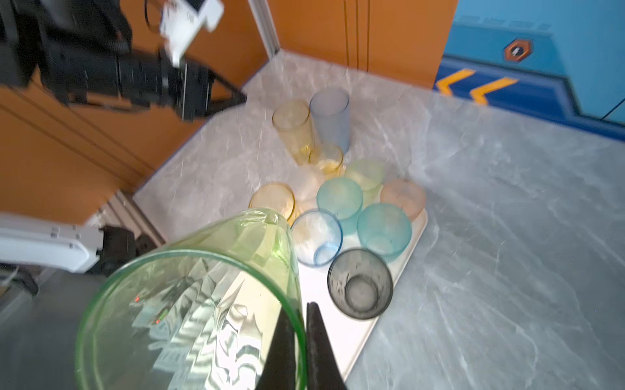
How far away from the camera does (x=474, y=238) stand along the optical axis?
405mm

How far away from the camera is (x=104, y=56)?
22.2 centimetres

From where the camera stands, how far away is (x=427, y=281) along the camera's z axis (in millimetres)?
390

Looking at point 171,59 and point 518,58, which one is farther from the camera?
point 518,58

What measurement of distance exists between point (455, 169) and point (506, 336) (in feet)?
0.95

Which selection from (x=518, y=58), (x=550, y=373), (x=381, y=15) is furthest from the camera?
(x=381, y=15)

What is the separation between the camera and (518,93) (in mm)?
497

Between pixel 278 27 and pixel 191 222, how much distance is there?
2.352 ft

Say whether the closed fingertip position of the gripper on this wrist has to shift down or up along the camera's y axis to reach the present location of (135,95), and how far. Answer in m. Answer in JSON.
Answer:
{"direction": "up", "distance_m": 0.150}

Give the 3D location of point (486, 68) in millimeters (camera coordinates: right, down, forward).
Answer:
(415, -257, 500)

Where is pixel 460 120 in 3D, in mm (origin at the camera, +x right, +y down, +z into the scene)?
(373, -155, 528)

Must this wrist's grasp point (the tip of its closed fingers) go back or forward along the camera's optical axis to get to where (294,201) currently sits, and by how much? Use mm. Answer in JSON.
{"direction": "forward", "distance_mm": 269}

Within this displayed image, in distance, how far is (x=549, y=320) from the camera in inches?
13.05

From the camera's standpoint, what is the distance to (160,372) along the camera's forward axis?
0.11 metres

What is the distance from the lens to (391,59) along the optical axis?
63.0 centimetres

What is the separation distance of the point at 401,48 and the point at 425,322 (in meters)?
0.61

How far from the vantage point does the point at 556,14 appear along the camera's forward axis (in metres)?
0.38

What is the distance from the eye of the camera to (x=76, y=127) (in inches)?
21.83

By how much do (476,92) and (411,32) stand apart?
214 mm

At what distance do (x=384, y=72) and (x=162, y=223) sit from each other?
30.02 inches

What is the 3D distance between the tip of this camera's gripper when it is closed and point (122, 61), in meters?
0.29

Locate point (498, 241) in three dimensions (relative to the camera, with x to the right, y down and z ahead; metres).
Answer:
(0.348, 0.089, 0.394)

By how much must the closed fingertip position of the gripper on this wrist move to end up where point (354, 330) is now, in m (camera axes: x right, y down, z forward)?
(0.087, 0.178, 0.285)

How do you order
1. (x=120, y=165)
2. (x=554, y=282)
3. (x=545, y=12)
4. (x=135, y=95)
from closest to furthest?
(x=135, y=95)
(x=554, y=282)
(x=545, y=12)
(x=120, y=165)

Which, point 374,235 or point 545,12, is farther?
point 545,12

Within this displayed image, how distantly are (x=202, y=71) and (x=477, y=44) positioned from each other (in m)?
0.57

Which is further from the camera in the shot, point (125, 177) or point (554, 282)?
point (125, 177)
